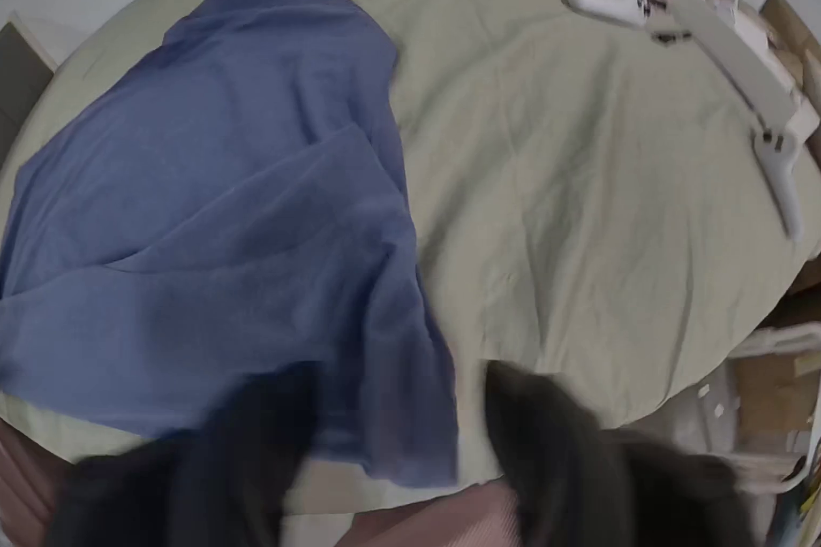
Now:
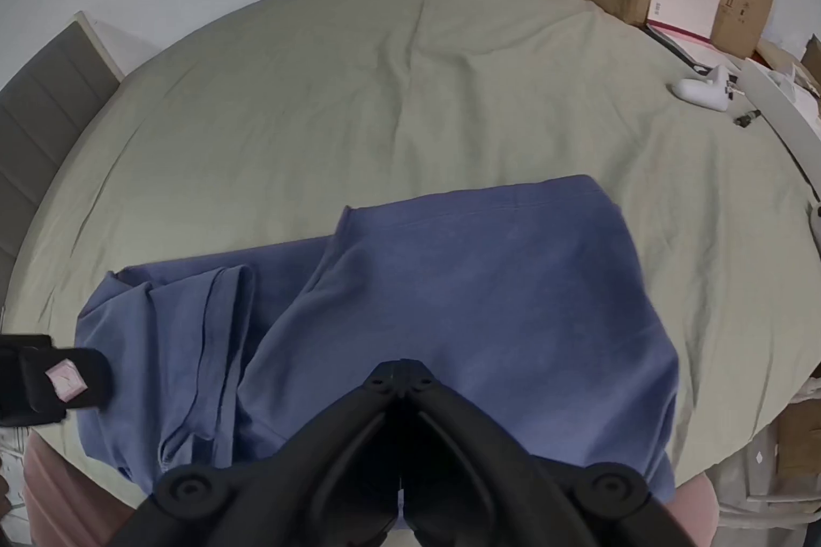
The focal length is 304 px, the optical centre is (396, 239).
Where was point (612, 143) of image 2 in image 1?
[461, 47]
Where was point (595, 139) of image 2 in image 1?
[439, 45]
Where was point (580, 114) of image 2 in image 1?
[431, 25]
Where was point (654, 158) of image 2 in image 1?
[514, 58]
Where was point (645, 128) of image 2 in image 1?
[513, 32]
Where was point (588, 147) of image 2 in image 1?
[427, 53]
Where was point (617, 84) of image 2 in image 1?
out of view
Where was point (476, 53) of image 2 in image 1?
out of view
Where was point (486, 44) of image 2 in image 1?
out of view
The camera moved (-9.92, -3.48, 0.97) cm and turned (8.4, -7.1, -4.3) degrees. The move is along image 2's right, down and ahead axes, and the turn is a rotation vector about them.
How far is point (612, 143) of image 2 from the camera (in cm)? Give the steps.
Match in image 1: (461, 47)
Lens distortion: too large to triangulate
Depth by eye ≈ 21.6 cm
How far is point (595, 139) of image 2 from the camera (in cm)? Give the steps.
Match in image 1: (439, 45)
Lens distortion: too large to triangulate
Depth by eye ≈ 22.0 cm
